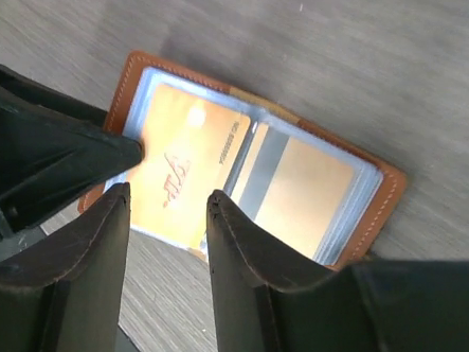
Input: Which appears later when sweeping across the photo from right to left, the leather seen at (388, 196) or the tan credit card seen at (192, 136)?
Output: the tan credit card
Input: If the left and right halves of the photo were swapped, would the leather end up in the left half?
Output: yes
Input: With y measured upward from the image's bottom edge, which of the leather or the tan credit card seen at (192, 136) comes first when sorting by y ascending?
Output: the leather
